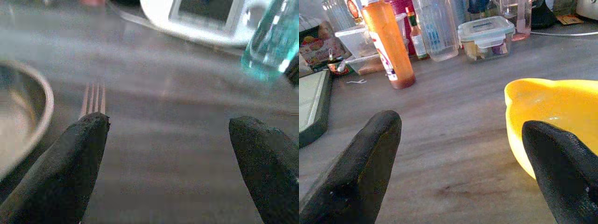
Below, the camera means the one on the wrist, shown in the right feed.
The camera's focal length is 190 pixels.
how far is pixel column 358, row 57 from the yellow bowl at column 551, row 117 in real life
Close to 47.8 cm.
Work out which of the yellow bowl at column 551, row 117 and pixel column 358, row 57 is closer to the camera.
The yellow bowl at column 551, row 117, I think.
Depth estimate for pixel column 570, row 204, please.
Estimated at 6.6 cm.
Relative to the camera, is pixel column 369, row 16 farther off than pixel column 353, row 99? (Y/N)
N
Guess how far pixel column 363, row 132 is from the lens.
7.6 cm, roughly.
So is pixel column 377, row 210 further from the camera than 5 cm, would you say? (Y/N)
Y
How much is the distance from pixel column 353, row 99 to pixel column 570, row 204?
approx 40.4 cm
